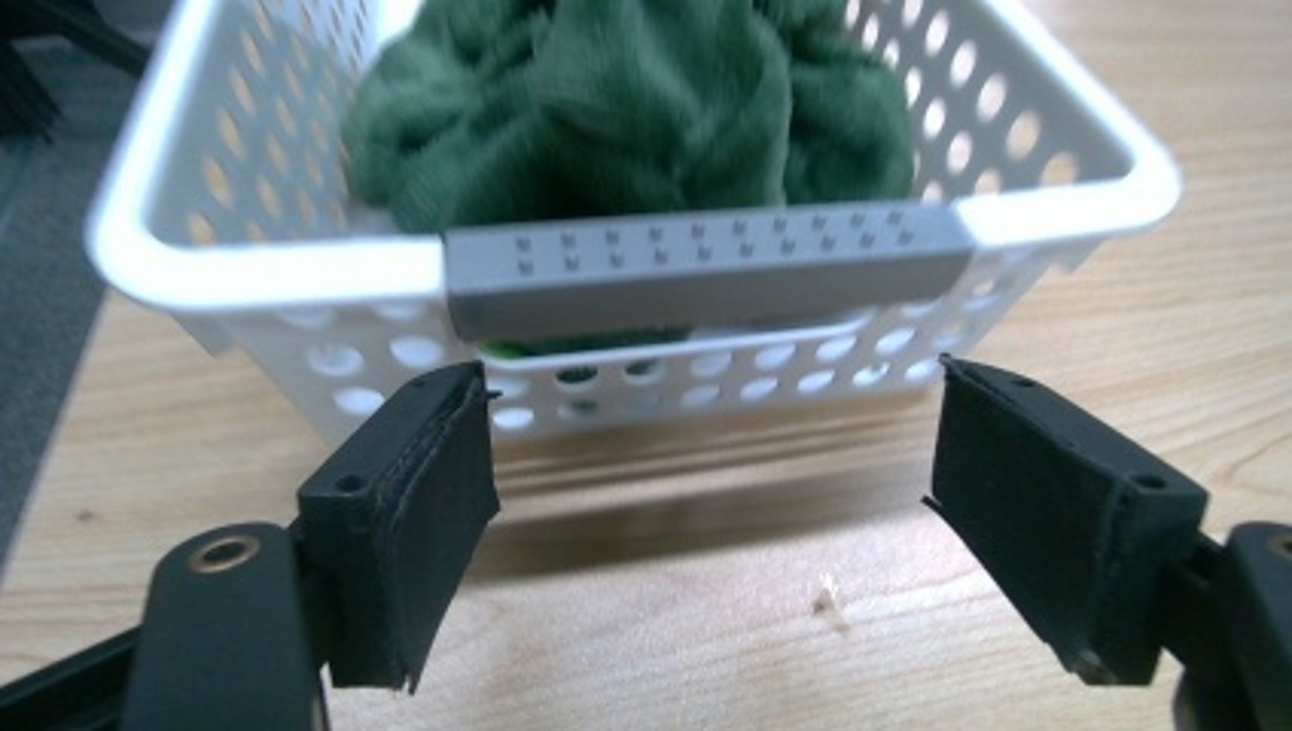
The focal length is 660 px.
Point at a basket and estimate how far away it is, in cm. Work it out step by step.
Position in the image: (708, 275)
Edge pixels: (89, 220), (1156, 220)
Size in pixels = 1156 − 89 = 1067 px
True size ≈ 16.4 cm
Distance = focal length × true size / size in pixels = 660 × 16.4 / 1067 = 10.1 cm
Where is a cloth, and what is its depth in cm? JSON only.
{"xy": [610, 105], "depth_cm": 11.9}
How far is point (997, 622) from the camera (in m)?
0.144
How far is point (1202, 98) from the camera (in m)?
0.276
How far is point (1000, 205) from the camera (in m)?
0.109
